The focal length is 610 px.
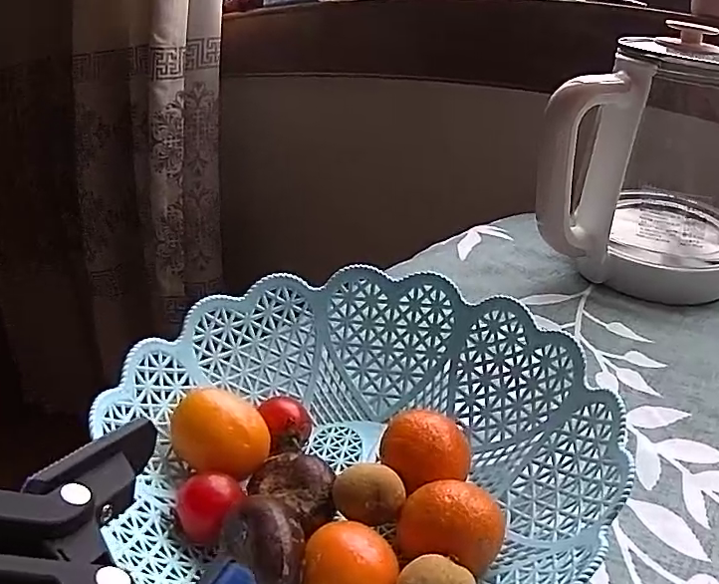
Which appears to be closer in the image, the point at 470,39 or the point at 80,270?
the point at 470,39

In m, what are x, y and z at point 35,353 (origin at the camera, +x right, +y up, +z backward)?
(-0.877, -0.126, -1.471)

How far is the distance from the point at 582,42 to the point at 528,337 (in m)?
0.482

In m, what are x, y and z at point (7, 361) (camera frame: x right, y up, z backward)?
(-1.049, -0.154, -1.581)

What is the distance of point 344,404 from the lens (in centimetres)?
31.0

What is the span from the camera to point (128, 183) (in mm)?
1069

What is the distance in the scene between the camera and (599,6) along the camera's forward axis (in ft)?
1.946

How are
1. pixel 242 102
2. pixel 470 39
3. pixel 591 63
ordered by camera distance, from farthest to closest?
pixel 242 102
pixel 470 39
pixel 591 63

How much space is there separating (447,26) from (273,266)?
517 mm

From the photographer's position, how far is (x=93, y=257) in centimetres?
110.2

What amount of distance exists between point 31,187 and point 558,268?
1239 millimetres

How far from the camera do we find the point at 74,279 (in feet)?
4.303

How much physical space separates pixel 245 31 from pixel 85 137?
1.113 feet

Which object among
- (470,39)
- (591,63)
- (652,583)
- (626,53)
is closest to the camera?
(652,583)

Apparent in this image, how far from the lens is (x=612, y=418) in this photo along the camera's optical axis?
0.740 feet

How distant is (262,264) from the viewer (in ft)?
3.575

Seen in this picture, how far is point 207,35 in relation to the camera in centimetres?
89.6

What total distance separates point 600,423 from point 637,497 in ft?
0.171

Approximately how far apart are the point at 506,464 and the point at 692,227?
256 millimetres

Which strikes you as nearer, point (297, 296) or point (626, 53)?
point (297, 296)

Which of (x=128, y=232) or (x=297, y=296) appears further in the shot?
(x=128, y=232)

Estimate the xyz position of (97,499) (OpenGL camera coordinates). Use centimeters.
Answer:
(-6.7, -4.7, -13.5)

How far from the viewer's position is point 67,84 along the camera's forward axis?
111.1cm
